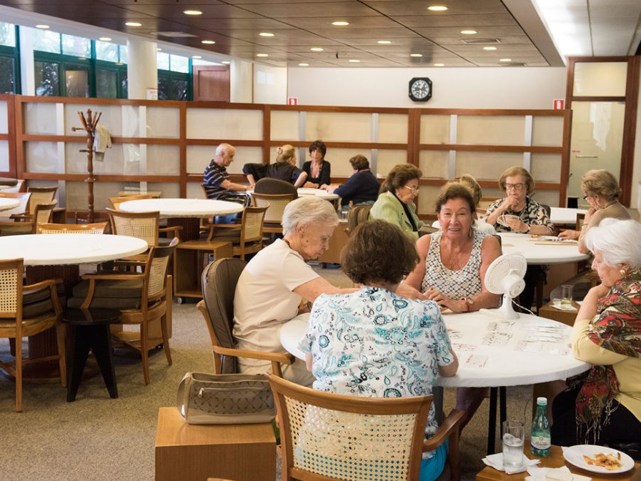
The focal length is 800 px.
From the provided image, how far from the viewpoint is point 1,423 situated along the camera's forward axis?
424 cm

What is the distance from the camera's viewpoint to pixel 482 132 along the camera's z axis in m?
11.1

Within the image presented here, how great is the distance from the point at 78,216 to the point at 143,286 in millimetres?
7012

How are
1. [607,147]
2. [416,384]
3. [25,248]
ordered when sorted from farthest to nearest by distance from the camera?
1. [607,147]
2. [25,248]
3. [416,384]

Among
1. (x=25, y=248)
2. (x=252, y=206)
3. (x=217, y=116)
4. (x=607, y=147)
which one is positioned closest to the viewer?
(x=25, y=248)

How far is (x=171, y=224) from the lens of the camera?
790cm

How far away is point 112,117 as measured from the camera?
11370 mm

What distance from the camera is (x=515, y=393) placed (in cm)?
476

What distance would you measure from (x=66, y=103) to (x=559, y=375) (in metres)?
9.94

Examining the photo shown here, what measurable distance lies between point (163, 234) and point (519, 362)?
22.6ft

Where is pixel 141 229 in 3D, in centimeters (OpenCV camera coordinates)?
(-150, -10, 672)

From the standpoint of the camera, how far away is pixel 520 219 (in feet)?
20.3

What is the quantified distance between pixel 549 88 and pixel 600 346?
15.5 m

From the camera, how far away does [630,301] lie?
2.83 meters

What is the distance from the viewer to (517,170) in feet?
19.7

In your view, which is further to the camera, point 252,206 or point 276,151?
point 276,151

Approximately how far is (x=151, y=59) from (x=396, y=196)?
33.1ft

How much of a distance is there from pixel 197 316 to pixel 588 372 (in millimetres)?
4286

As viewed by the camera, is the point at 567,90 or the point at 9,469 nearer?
the point at 9,469

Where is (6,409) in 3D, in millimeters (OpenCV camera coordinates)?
(-1740, 936, 4457)

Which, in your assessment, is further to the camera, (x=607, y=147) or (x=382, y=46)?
(x=607, y=147)

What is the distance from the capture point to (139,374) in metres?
5.10

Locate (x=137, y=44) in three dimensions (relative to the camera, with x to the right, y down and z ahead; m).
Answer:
(-3.38, -3.62, 14.78)
